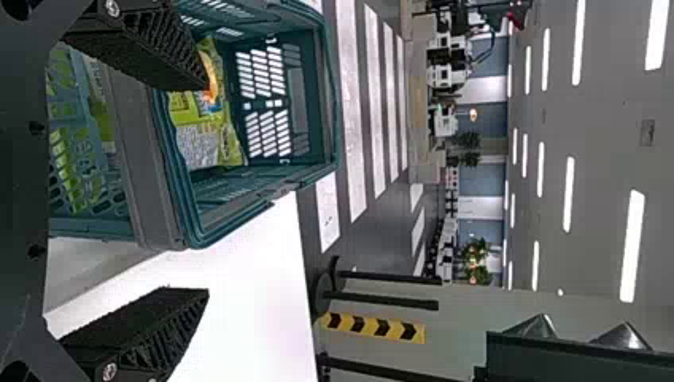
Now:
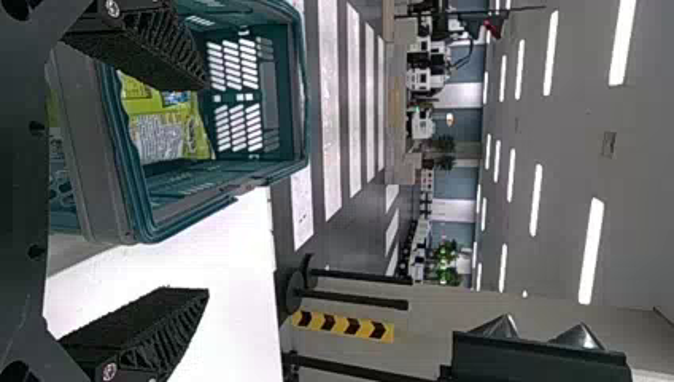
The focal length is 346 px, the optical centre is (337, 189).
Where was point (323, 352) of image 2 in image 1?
[353, 354]
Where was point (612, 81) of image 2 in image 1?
[649, 67]
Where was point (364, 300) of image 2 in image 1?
[393, 301]
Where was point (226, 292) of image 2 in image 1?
[261, 294]
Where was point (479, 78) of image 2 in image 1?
[502, 71]
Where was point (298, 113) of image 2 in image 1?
[326, 117]
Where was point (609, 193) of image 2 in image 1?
[650, 185]
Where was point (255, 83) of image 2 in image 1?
[283, 89]
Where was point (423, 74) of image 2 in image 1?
[444, 70]
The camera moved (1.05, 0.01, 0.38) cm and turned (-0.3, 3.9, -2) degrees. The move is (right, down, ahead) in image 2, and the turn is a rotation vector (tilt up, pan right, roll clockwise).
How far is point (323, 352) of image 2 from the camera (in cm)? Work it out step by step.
Same point in image 1: (353, 354)
Lens distortion: small
With the camera's turn undone = (353, 354) rotated by (0.3, -3.9, 2) degrees = (324, 352)
Parallax in x = 324 - 323 = 1 px, too small to triangulate
Estimated depth ≈ 268.2 cm
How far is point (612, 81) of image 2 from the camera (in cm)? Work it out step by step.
Same point in image 1: (649, 67)
Lens distortion: small
With the camera's turn undone = (649, 67) rotated by (0.3, -3.9, 2) degrees = (613, 82)
Parallax in x = 613 - 612 = 1 px, too small to triangulate
Estimated depth ≈ 339.1 cm
